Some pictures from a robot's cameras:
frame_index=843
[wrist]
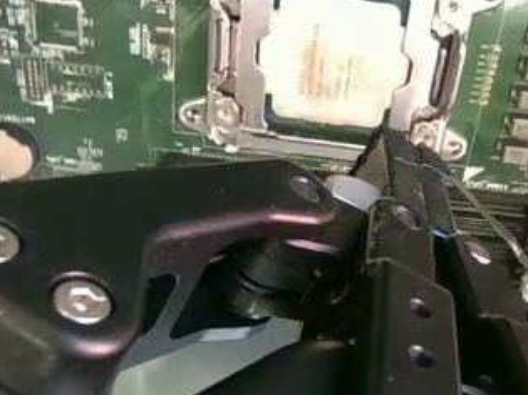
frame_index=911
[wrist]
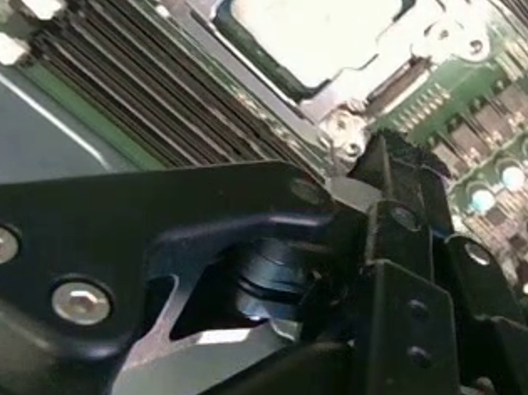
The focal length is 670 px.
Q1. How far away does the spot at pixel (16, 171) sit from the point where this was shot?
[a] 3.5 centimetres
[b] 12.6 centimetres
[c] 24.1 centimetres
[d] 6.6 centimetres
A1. [c] 24.1 centimetres

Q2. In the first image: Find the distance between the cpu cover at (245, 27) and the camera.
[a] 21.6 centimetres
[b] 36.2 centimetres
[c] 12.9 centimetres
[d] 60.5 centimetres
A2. [a] 21.6 centimetres

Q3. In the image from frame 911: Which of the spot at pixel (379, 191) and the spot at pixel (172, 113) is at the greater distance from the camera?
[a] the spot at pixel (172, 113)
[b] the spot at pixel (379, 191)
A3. [a] the spot at pixel (172, 113)

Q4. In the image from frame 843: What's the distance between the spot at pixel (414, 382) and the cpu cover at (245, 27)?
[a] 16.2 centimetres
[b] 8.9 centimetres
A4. [a] 16.2 centimetres

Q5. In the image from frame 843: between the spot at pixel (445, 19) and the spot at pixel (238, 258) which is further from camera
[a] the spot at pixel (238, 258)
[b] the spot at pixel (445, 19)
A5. [b] the spot at pixel (445, 19)

